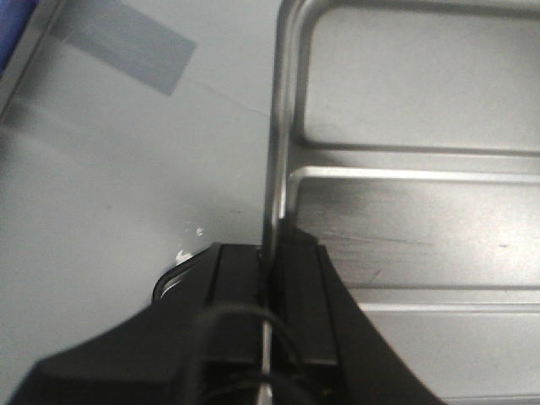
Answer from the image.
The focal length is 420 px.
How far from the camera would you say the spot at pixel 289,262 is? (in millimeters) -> About 98 mm from the camera.
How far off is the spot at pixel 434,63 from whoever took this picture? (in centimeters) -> About 13.3 cm.
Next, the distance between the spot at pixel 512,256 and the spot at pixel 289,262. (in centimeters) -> That's roughly 10.0 cm.
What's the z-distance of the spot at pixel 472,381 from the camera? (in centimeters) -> 16.9 cm or so.
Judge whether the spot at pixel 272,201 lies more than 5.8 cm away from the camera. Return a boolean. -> true
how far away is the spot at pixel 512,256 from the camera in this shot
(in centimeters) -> About 15.2 cm from the camera.
